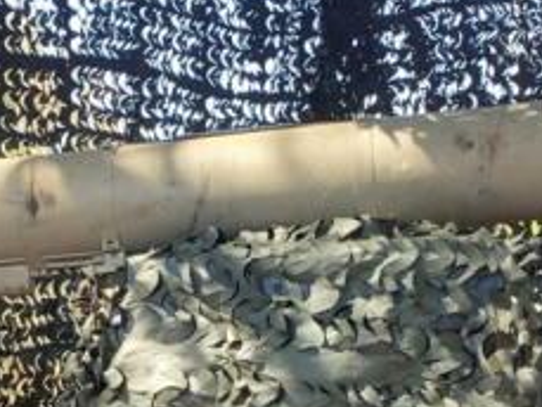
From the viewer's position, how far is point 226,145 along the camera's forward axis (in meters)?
2.08

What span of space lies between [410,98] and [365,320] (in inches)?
71.0

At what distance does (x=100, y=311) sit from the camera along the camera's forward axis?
6.64ft

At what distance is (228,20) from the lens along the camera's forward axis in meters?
3.81

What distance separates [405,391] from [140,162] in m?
0.60

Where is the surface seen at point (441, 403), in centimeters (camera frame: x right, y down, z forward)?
(24, 28, 180)

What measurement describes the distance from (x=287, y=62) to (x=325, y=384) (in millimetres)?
2139

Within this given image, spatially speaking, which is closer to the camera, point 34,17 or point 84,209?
point 84,209

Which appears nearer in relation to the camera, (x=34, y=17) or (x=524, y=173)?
(x=524, y=173)

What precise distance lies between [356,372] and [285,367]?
0.10m

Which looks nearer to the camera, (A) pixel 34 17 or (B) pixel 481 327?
(B) pixel 481 327

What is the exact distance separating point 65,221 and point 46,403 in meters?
1.57

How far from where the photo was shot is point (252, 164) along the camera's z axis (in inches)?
81.0

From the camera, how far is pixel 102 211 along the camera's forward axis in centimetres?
209

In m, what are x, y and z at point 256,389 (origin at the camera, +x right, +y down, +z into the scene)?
(-0.02, 0.27, 1.82)

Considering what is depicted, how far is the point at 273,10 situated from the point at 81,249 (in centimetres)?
186

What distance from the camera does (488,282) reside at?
185 cm

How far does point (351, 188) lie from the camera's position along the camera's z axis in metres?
2.02

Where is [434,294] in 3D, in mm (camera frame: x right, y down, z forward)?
(235, 134, 1859)

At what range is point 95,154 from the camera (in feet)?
7.03

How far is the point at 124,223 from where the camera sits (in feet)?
6.87
